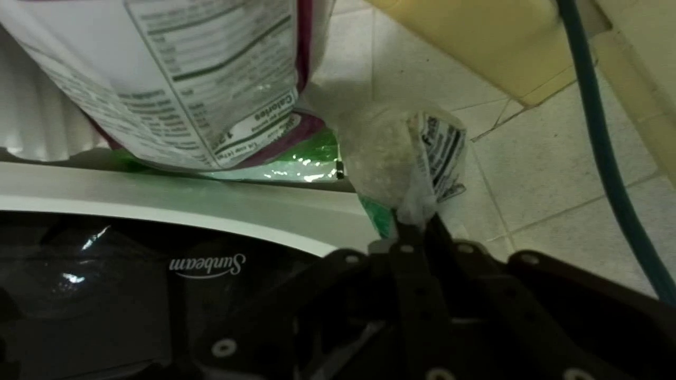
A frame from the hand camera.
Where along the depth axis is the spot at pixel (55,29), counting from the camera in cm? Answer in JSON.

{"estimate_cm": 10.4}

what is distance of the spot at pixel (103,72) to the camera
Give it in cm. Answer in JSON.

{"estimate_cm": 11.7}

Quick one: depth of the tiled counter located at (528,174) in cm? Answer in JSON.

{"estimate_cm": 29.6}

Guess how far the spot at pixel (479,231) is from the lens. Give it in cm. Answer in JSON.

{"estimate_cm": 31.9}

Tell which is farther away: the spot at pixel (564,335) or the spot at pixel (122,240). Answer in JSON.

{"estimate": "spot at pixel (122,240)"}

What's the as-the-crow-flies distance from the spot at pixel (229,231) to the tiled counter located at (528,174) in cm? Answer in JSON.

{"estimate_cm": 22.3}

